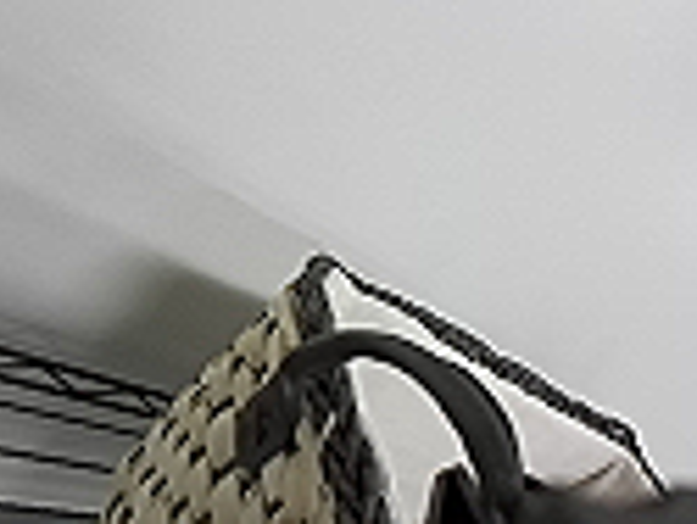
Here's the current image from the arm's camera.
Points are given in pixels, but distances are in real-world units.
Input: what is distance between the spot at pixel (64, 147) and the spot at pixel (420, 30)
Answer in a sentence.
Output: It's about 232 mm.
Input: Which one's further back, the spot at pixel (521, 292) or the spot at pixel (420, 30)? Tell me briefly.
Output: Farther: the spot at pixel (521, 292)
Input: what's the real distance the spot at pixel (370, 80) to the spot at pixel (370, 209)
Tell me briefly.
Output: 97 mm or so.
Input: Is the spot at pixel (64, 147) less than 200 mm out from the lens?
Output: Nope
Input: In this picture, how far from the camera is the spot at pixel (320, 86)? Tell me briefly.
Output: About 330 mm.
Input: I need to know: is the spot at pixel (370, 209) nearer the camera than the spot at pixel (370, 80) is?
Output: Nope
